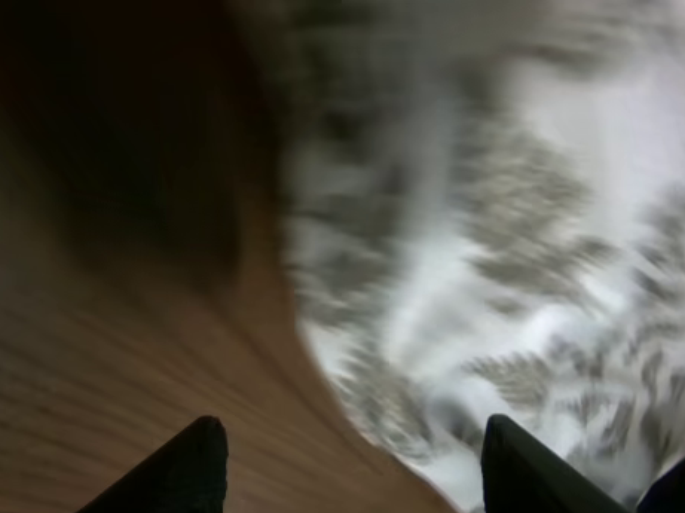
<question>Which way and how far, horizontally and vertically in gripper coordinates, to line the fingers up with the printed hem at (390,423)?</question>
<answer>In the tool frame, pointing the fingers straight at the printed hem at (390,423) calls for a shift of 1.5 cm to the right and 3.9 cm down.</answer>
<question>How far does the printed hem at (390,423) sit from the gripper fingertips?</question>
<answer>The gap from the gripper tips to the printed hem at (390,423) is around 6.2 cm.</answer>
